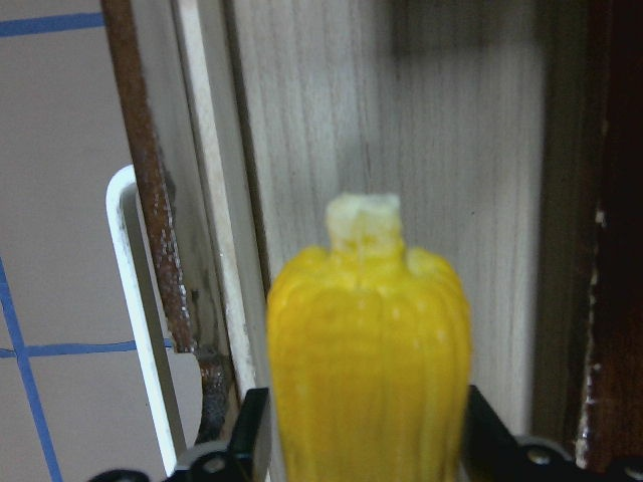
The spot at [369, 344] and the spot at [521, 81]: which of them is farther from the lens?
The spot at [521, 81].
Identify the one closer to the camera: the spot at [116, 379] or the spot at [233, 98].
The spot at [233, 98].
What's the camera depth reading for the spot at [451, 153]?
198 mm.
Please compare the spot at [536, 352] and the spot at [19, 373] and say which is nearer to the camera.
The spot at [536, 352].
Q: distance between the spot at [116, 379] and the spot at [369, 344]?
328 mm.
